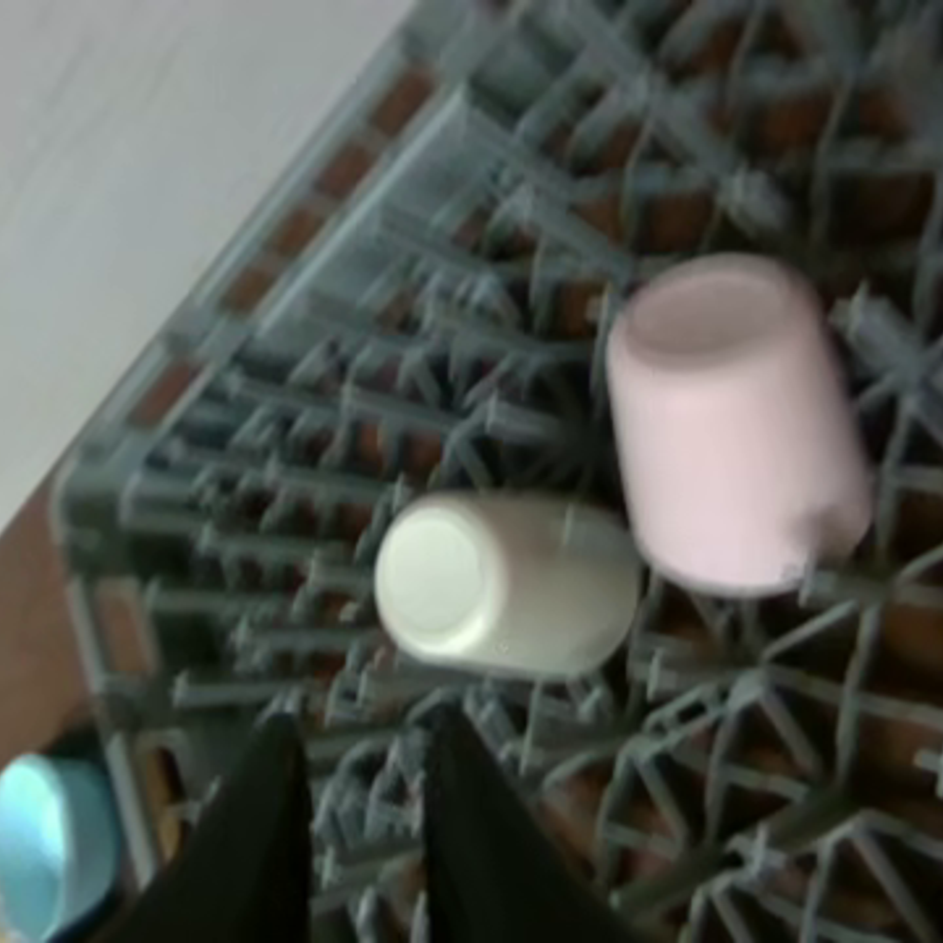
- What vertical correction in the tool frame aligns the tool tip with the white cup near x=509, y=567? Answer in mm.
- The gripper's vertical error to the white cup near x=509, y=567, expressed in its own frame, is 77 millimetres down.
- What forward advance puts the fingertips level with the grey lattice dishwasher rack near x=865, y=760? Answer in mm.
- 150 millimetres from the fingertips.
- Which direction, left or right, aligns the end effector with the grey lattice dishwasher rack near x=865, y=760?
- Right, judging by the image.
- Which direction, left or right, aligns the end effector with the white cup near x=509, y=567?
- That's right.
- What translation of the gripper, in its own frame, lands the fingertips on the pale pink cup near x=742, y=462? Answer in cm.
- In the end effector's own frame, reaching the pale pink cup near x=742, y=462 takes a move of 10.9 centimetres to the right, 2.6 centimetres down and 14.5 centimetres forward.
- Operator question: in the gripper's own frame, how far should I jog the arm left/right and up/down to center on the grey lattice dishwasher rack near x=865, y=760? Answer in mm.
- Move 176 millimetres to the right and 140 millimetres down.
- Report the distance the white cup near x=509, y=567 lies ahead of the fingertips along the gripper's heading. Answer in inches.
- Still 6.8 inches.
